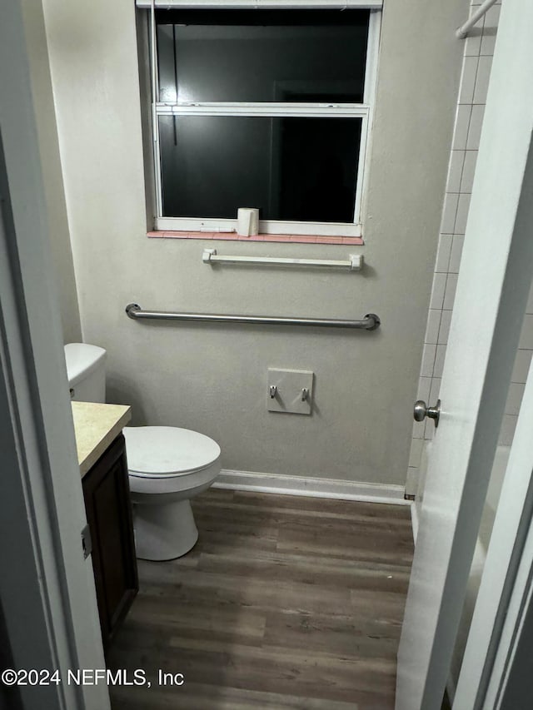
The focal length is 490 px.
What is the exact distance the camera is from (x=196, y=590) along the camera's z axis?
1.79 m

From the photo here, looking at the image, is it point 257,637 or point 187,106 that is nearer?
point 257,637

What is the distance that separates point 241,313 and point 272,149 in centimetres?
67

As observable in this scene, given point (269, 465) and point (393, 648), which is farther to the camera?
point (269, 465)

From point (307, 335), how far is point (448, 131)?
36.6 inches

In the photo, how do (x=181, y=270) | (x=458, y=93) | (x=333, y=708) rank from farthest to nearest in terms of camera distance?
(x=181, y=270) > (x=458, y=93) > (x=333, y=708)

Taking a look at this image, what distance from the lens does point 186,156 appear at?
79.8 inches

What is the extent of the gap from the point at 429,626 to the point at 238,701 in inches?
29.4

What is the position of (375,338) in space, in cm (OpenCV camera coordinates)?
(46, -7, 206)

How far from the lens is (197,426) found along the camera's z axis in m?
2.31

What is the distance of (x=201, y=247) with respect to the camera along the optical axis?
79.6 inches

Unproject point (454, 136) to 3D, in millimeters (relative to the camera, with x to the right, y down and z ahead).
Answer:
(676, -788, 1767)

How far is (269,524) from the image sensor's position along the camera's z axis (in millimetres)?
2139

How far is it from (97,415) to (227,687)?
911 millimetres

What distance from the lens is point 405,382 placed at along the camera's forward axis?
6.89ft

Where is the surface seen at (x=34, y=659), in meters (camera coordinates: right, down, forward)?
(-0.35, 0.46, 0.74)

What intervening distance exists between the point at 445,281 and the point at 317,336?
21.9 inches

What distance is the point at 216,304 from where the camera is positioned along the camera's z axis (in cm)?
210

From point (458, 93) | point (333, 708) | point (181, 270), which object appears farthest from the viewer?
point (181, 270)

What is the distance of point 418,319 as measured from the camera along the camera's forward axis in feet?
6.59

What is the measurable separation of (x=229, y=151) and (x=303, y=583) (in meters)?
1.71

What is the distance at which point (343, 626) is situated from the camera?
1.67m

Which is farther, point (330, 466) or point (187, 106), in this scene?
point (330, 466)
